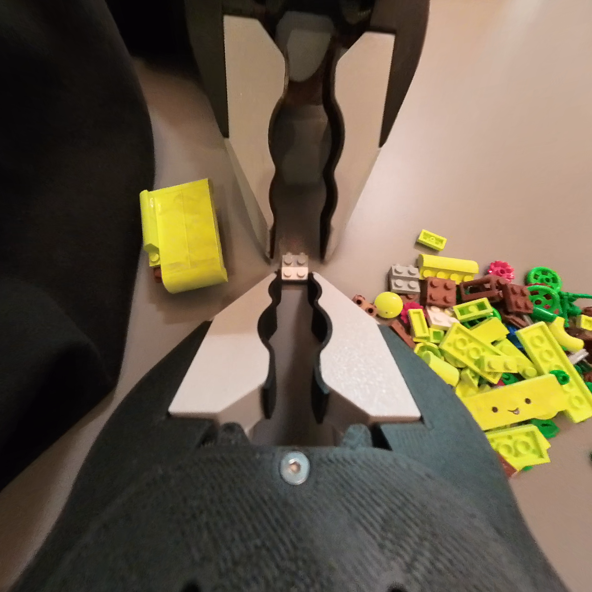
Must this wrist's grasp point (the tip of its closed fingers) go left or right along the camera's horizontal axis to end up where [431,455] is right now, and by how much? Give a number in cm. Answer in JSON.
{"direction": "right", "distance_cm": 3.0}

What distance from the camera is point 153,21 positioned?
0.187 m

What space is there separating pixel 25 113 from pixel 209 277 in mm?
113

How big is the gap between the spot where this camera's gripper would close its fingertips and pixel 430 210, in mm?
103

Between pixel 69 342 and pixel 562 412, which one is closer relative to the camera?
pixel 69 342

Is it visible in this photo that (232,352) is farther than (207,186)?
No

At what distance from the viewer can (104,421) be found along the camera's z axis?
5.35 inches

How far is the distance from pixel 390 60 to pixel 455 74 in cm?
14.8

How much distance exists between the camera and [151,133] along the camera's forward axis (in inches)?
6.97

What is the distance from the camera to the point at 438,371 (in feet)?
0.405

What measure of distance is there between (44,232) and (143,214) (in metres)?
0.046

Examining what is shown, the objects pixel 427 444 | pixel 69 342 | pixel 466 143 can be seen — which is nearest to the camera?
pixel 427 444

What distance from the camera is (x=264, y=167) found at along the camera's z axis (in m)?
0.122

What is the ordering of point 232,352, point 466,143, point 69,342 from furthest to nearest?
point 466,143, point 69,342, point 232,352

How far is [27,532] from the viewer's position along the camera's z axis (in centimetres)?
12.3

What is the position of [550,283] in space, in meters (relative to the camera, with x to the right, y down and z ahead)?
(0.154, -0.007, 0.150)

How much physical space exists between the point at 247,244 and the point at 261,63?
8.9 cm

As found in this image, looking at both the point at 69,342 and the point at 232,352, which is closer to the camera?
the point at 232,352

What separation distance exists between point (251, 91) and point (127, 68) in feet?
0.362

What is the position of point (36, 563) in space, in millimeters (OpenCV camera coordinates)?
(-44, 45, 42)

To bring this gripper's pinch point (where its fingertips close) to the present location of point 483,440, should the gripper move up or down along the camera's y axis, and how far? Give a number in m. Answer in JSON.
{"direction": "down", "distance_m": 0.048}

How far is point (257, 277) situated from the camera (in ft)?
0.516

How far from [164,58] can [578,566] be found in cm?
41.6

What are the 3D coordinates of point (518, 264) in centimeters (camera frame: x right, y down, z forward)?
(14.1, -2.0, 15.7)

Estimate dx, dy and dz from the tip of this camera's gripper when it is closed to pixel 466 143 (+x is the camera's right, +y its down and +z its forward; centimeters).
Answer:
(12.5, -9.8, 3.0)

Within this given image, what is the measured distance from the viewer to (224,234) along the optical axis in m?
0.165

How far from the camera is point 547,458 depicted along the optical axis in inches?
4.55
